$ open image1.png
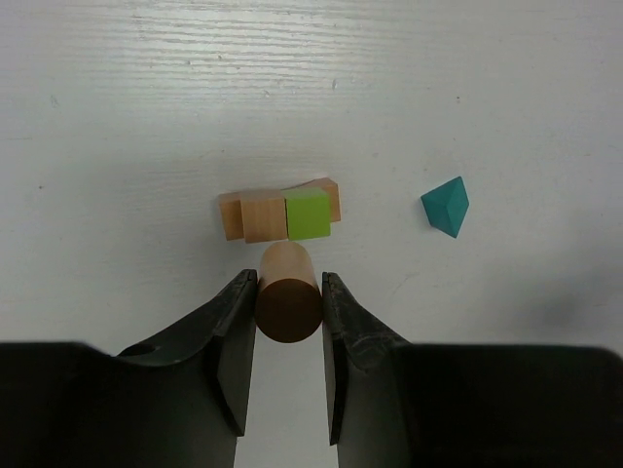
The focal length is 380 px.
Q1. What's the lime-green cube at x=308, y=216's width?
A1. Around 25 mm

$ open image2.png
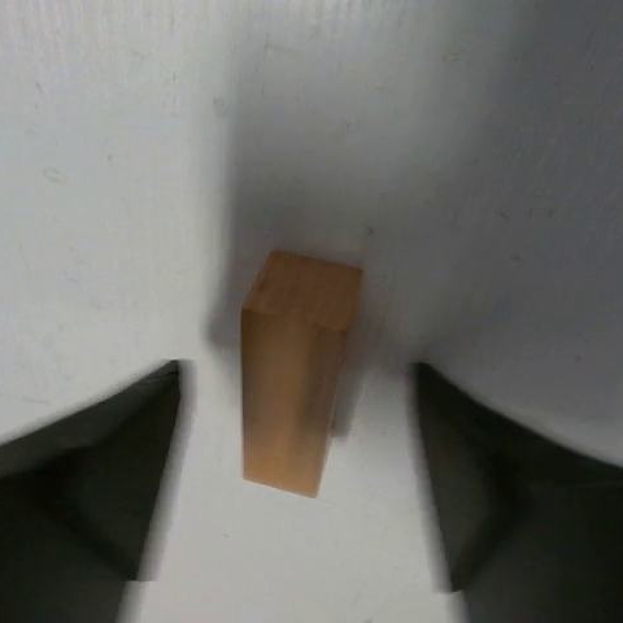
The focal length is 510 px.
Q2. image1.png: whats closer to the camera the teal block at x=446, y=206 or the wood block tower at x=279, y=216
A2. The wood block tower

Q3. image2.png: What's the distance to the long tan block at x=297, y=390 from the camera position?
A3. Around 131 mm

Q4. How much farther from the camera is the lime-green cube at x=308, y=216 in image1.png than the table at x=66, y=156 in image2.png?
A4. 87 mm

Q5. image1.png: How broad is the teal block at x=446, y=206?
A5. Around 32 mm

